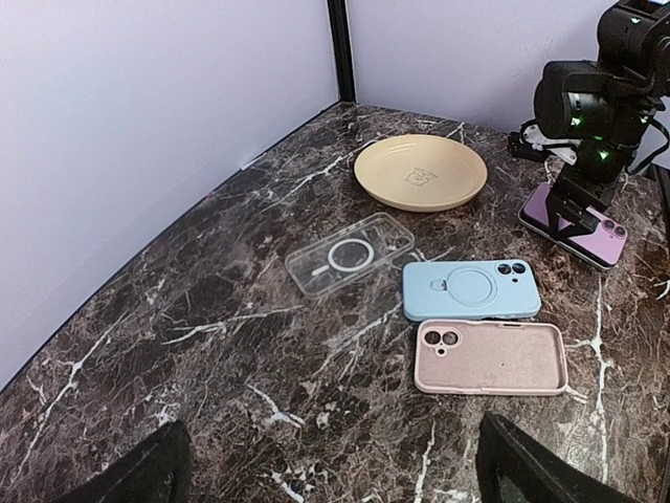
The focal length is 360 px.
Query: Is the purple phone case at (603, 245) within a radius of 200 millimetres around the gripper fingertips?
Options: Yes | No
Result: No
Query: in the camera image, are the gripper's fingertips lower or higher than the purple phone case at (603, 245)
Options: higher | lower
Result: lower
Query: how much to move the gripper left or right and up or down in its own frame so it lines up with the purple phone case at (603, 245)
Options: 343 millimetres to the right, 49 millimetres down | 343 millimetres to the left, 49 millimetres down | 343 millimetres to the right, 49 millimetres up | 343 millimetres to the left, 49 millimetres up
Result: 343 millimetres to the right, 49 millimetres down
